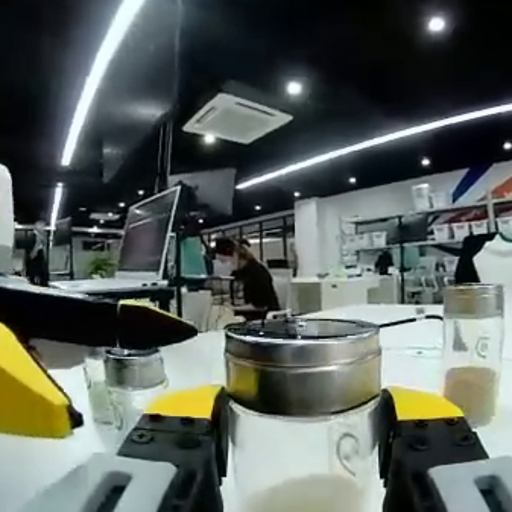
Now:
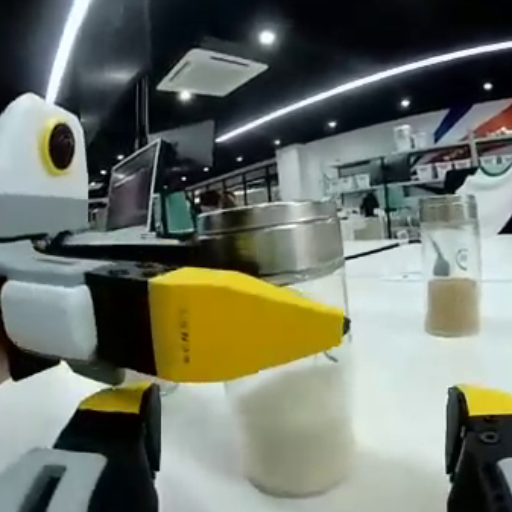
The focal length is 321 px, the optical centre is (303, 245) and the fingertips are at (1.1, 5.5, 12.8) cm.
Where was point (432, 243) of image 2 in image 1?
[452, 324]
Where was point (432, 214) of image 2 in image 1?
[457, 306]
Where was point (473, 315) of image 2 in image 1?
[491, 404]
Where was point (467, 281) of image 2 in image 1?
[487, 371]
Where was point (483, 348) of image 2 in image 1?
[499, 439]
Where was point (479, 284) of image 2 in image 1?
[498, 373]
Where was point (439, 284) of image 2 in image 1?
[459, 373]
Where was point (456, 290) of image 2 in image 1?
[475, 380]
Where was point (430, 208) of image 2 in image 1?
[456, 299]
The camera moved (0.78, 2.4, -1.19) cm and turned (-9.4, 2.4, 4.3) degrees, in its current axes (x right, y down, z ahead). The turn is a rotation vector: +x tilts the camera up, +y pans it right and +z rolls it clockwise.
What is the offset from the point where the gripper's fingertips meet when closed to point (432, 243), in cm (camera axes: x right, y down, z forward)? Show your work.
In image 1: (452, 324)
Lens distortion: too large to triangulate
Depth ≈ 25.7 cm
Right of the camera ≈ 11.0 cm
Down from the camera ≈ -0.2 cm
From the fingertips = (right, down, depth) - fingertips = (11.0, -0.2, 25.7) - (1.1, 5.5, 12.8) = (9.9, -5.7, 12.9) cm
Would the fingertips close on that exact spot? no
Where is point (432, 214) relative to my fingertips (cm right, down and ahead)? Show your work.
In image 1: (457, 306)
Lens distortion: too large to triangulate
Depth ≈ 25.3 cm
Right of the camera ≈ 10.8 cm
Down from the camera ≈ -2.6 cm
From the fingertips = (right, down, depth) - fingertips = (10.8, -2.6, 25.3) - (1.1, 5.5, 12.8) = (9.7, -8.1, 12.5) cm
Would the fingertips close on that exact spot? no
